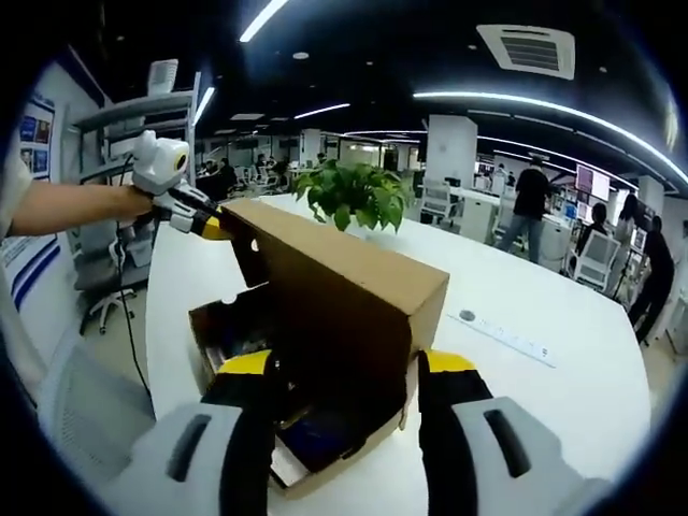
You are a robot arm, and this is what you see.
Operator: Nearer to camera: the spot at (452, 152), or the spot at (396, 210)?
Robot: spot at (396, 210)
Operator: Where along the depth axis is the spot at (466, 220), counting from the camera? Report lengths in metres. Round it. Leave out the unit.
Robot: 2.8
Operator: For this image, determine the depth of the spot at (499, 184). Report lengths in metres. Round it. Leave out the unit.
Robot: 4.1
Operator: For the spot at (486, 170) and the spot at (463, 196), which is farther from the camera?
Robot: spot at (486, 170)
